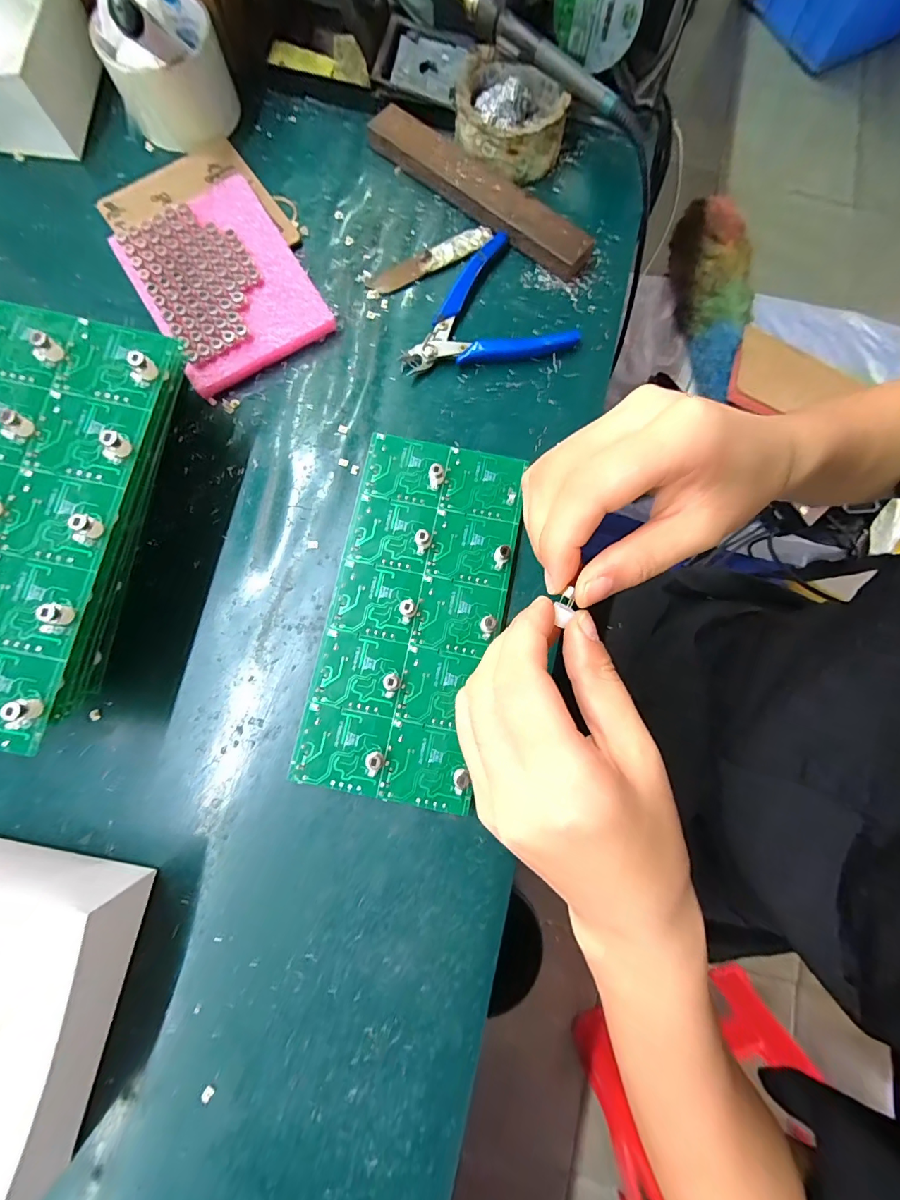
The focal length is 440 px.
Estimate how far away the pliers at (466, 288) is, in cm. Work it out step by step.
Edges: (403, 362), (581, 335)
Physical size parallel to the image plane ≈ 13.2 cm
Size in pixels = √((581 - 403)² + (362 - 335)²) = 180 px
Distance from the camera = focal length × physical size / size in pixels = 440 × 13.2 / 180 = 32.3 cm
